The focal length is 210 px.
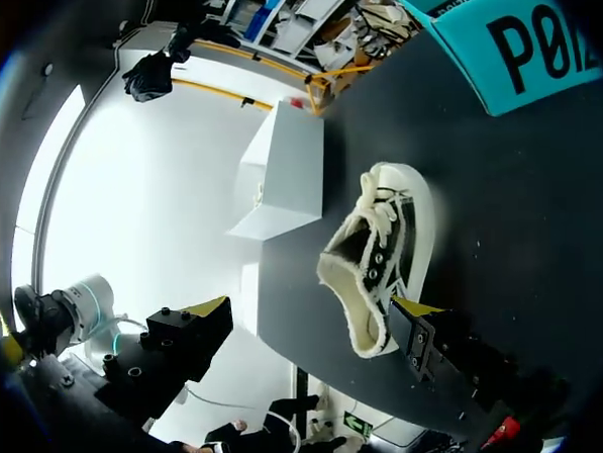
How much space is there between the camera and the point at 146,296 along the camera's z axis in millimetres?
1162

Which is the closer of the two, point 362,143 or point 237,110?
point 362,143

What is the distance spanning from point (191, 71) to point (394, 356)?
2.389 metres

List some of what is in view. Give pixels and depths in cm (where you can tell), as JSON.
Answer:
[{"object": "teal shoebox", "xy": [522, 46]}, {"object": "sneaker", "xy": [384, 258], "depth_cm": 21.2}, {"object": "white box", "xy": [278, 169], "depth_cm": 43.9}]

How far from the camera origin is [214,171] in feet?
5.131

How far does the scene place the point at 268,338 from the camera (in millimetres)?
630

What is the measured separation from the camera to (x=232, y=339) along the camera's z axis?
4.563 ft

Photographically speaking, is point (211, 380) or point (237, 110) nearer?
point (211, 380)

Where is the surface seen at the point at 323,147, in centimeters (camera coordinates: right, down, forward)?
(5.5, -20.2, 51.5)

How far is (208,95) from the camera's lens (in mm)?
1589

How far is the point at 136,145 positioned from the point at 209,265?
1.173 m

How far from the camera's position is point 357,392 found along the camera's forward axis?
27.1 cm

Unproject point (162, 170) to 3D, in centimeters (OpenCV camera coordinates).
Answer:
(-108.0, -42.8, 135.5)

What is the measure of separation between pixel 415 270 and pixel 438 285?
0.039 metres

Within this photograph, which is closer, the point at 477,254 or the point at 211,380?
the point at 477,254

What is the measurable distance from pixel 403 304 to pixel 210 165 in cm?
173.9

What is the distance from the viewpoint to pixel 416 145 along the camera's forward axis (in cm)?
27.1

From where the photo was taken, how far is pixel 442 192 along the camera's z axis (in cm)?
22.7
